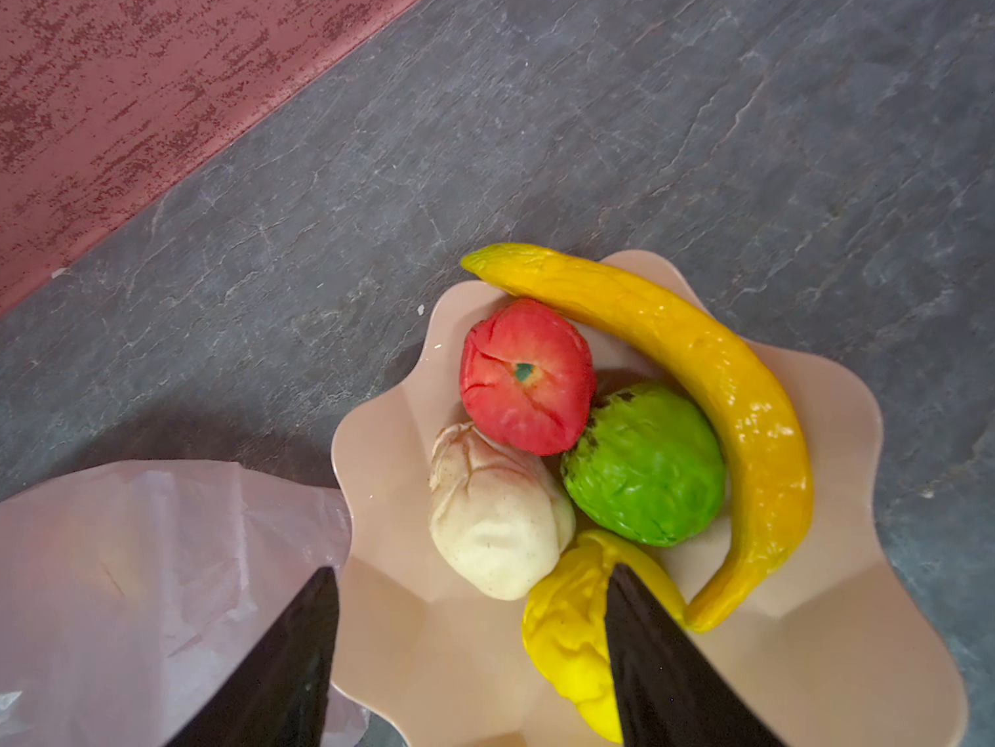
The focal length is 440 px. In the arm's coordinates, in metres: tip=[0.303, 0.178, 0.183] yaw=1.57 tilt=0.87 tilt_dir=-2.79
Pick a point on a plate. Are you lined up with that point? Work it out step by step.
Plate: pixel (833, 642)
Going straight down, the gripper lands at: (560, 547)
Error right in the image ≈ 0.097 m
Error up in the image ≈ -0.030 m
Image right, in the arm's axes = (cos(yaw), sin(yaw)) = (cos(1.57), sin(1.57)) = (0.001, 1.000)
Image up, in the arm's axes = (-sin(yaw), cos(yaw)) = (-1.000, 0.001)
Move = error right · image right + error up · image up = 0.097 · (0.001, 1.000) + (-0.030) · (-1.000, 0.001) = (0.030, 0.097) m
Goal = tip + move = (0.303, 0.178) + (0.030, 0.097) = (0.333, 0.275) m
Length of the move = √(0.030² + 0.097²) = 0.102 m
Lined up (within 0.02 m)? 0.102 ≥ 0.02, so no
